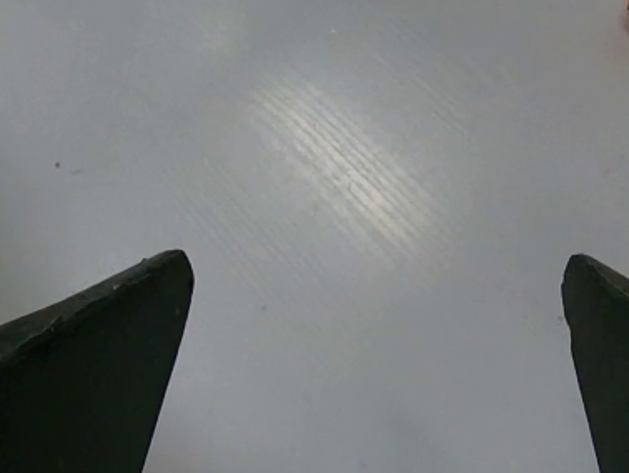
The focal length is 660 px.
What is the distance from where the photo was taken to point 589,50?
0.35 metres

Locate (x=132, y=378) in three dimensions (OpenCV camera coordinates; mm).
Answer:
(-33, 26, 127)

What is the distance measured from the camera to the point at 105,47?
424 millimetres

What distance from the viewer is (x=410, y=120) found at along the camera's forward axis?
370 millimetres

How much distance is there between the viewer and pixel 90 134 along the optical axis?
1.367ft

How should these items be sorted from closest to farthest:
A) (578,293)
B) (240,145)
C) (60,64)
(578,293)
(240,145)
(60,64)

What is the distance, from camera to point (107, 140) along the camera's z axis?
413 millimetres

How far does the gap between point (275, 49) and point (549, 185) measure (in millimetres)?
183

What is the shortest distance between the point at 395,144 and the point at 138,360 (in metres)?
0.27

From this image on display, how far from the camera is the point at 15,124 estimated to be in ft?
1.41

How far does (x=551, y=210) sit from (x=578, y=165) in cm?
2.9

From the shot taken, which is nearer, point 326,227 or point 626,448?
point 626,448

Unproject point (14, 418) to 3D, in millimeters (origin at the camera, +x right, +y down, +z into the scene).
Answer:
(-38, 23, 92)

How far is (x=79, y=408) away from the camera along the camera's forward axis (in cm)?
10.8

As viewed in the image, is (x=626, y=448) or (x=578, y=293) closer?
(x=626, y=448)

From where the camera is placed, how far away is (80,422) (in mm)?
109

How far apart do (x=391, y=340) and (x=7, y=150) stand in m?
0.27

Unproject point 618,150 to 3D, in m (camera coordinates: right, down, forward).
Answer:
(0.167, -0.047, 0.340)

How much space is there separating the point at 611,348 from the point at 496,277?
240 millimetres

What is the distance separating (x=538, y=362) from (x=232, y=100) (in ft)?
0.76

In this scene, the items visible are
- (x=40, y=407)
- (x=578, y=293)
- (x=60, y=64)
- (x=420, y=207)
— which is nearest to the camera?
(x=40, y=407)

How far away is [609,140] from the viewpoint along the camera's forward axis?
342 millimetres

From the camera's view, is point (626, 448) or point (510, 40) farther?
point (510, 40)
